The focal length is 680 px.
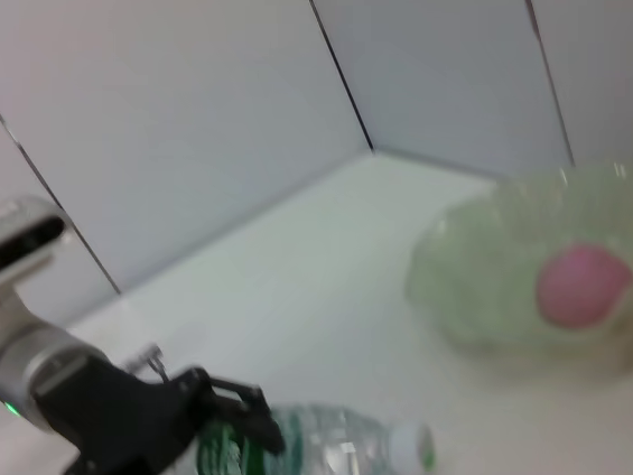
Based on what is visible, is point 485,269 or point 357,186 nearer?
point 485,269

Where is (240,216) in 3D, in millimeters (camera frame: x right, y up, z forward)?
(-104, 28, 924)

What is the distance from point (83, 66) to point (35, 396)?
0.519 m

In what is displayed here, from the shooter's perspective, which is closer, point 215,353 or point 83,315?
point 215,353

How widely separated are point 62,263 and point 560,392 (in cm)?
62.8

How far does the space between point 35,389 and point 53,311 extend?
51.7cm

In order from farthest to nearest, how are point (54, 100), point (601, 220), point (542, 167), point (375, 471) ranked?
point (54, 100)
point (542, 167)
point (601, 220)
point (375, 471)

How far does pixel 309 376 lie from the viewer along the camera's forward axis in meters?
0.560

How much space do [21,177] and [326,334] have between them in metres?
0.431

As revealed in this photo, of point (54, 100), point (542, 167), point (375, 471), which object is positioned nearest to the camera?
point (375, 471)

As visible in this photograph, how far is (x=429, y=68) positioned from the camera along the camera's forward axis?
72.3 cm

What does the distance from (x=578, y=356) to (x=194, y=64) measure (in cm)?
58.3

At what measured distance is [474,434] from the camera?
435 millimetres

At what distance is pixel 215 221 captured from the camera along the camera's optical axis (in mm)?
912

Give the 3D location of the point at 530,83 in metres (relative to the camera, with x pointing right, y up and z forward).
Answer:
(0.187, 0.134, 0.594)

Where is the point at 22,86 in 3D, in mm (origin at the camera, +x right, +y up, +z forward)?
(-328, 169, 771)

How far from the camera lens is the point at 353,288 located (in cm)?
65.6

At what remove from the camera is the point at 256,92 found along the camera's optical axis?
883 mm

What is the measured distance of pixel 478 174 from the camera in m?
0.757

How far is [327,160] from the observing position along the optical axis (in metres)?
0.954

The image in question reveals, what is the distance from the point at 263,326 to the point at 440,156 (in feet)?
1.014

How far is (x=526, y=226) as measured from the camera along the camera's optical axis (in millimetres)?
580

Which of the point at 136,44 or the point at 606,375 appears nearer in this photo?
the point at 606,375
